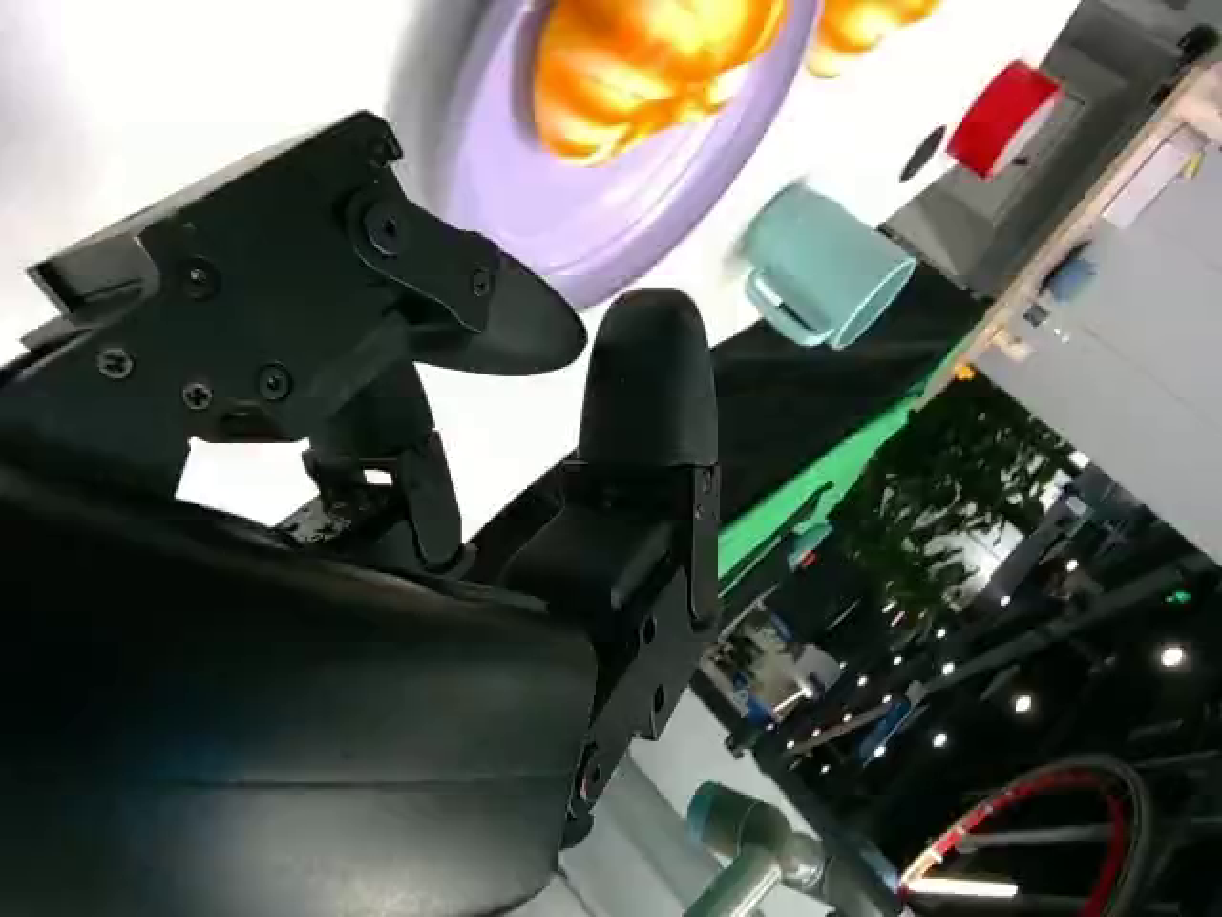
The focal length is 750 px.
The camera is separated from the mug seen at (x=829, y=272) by 47 centimetres.
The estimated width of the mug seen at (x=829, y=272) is 11 centimetres.
